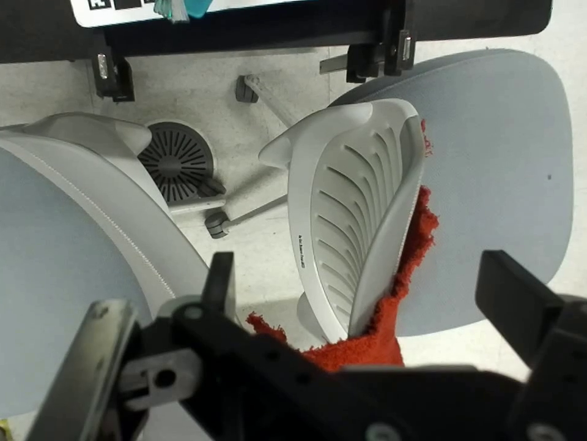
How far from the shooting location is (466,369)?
0.324ft

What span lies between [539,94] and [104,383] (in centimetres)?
85.1

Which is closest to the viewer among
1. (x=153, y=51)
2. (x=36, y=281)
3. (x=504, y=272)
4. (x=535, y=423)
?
(x=535, y=423)

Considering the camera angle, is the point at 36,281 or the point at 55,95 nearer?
the point at 36,281

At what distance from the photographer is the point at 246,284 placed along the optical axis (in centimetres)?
132.4

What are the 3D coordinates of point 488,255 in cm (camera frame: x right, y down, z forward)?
(6.7, 1.2, 15.8)

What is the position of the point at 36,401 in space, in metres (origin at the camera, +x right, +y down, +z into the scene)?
(-0.453, 0.319, 0.776)

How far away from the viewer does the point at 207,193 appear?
1160mm

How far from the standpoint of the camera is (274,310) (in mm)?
1375

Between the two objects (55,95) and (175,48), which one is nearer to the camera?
(175,48)

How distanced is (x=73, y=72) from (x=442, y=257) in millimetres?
908

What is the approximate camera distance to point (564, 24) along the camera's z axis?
130.9cm

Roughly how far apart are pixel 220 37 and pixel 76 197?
187mm

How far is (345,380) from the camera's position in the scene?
3.47 inches

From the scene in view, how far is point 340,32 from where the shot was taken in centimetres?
41.6

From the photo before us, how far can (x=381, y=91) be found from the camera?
0.66m

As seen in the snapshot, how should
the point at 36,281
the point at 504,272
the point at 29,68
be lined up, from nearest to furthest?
the point at 504,272 < the point at 36,281 < the point at 29,68

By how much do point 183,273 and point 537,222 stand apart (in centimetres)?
71.5

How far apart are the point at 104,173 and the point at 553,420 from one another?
29.4 centimetres

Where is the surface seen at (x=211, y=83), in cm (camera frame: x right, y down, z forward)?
(-21.0, -34.8, 113.5)

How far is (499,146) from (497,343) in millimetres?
1070

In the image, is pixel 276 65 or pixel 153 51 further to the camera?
pixel 276 65

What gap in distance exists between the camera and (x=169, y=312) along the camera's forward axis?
0.11 m
